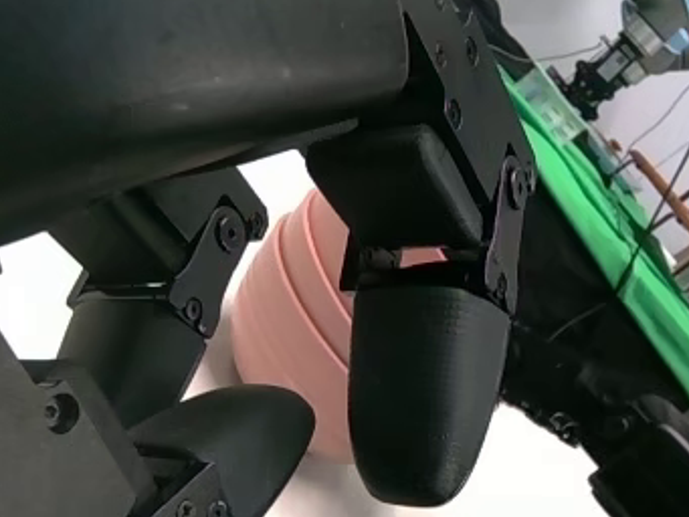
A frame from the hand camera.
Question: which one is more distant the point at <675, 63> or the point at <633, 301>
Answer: the point at <675, 63>

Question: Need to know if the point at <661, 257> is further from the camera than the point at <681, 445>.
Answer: yes

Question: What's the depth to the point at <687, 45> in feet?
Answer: 4.8 feet

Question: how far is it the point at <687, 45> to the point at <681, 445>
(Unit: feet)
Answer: 4.5 feet

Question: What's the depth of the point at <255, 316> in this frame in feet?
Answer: 1.1 feet

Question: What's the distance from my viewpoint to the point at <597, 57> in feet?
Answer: 4.9 feet

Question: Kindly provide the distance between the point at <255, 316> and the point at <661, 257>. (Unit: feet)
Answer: 4.0 feet

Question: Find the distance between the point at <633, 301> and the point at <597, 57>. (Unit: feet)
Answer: 2.0 feet

